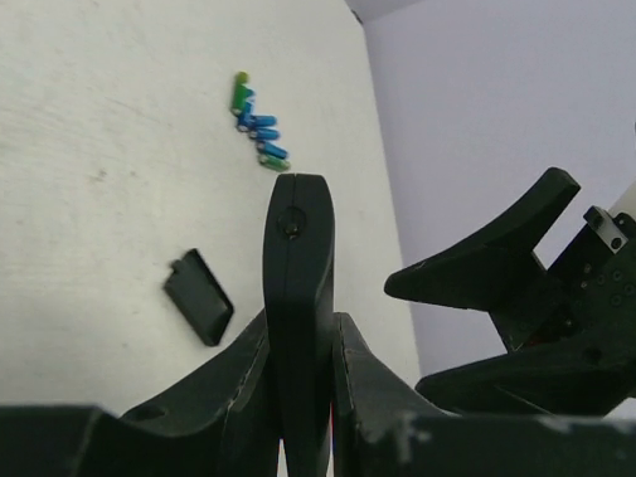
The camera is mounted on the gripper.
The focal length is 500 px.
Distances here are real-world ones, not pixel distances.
A straight line from the point at (305, 298) to the point at (23, 79) would be 22.3 cm long.
A straight line from the point at (305, 38) to the point at (500, 184) would be 40.3 cm long.
A straight line from the point at (27, 34) to the point at (378, 112) would be 73.1 cm long.
Given the point at (27, 34) and the point at (430, 232), the farther one from the lens is the point at (430, 232).
